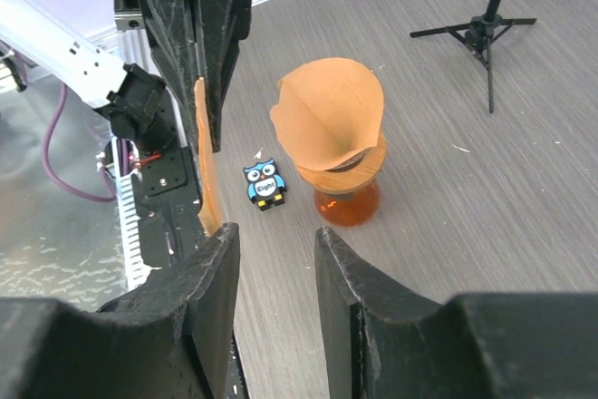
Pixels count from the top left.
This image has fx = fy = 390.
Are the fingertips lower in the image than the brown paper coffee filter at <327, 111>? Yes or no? Yes.
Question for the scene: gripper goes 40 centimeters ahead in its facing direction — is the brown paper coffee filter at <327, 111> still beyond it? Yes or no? No.
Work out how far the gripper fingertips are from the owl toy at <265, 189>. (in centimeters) The owl toy at <265, 189> is 40.9 centimeters away.
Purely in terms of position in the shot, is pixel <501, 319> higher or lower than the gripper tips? In the shot, pixel <501, 319> appears lower than the gripper tips.
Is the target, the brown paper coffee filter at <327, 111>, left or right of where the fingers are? For the brown paper coffee filter at <327, 111>, it's right.
